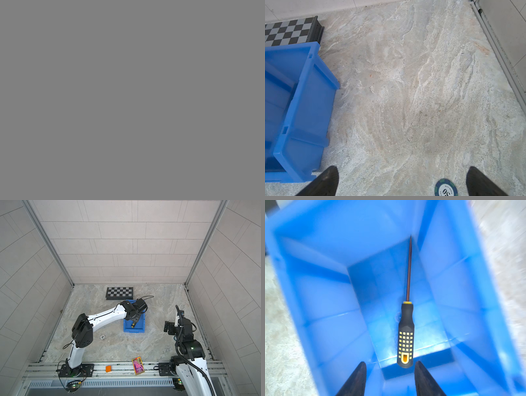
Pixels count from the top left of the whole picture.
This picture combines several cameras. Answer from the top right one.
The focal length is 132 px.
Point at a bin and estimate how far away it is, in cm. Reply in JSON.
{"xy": [303, 104], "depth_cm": 24.7}
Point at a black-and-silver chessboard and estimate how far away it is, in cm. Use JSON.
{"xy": [278, 32], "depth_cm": 43.3}
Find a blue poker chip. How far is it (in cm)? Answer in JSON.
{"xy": [446, 192], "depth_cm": 23.7}
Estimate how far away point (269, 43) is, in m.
0.41
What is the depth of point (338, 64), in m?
0.39
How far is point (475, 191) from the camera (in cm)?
8.2
